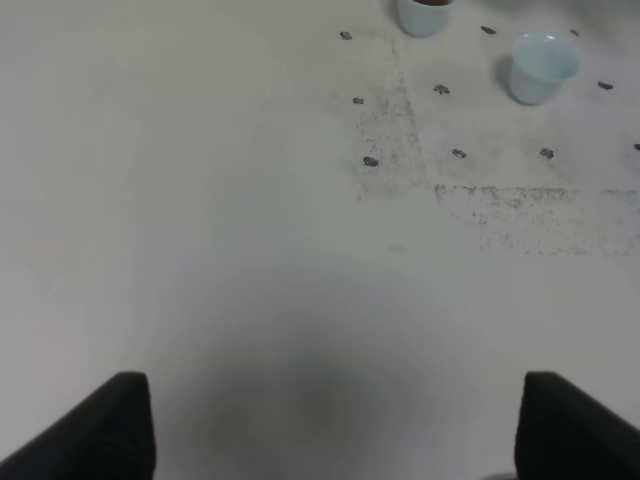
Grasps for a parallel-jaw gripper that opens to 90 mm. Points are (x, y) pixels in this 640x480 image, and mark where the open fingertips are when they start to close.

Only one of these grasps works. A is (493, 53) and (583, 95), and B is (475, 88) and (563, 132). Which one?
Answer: A

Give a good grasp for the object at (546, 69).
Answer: [[491, 62], [578, 101]]

